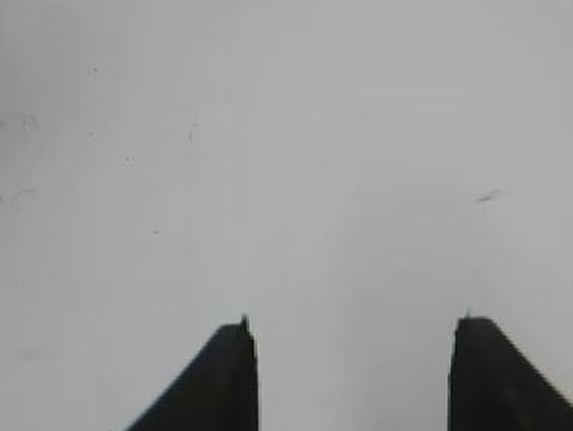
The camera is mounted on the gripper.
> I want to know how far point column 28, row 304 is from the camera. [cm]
Roughly 38.5 cm
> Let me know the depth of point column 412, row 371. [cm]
Roughly 34.0 cm
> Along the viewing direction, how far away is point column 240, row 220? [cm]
Roughly 39.8 cm
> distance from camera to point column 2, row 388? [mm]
Roughly 362 mm
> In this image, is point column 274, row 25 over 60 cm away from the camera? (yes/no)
No
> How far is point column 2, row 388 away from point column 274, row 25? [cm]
Roughly 25.9 cm
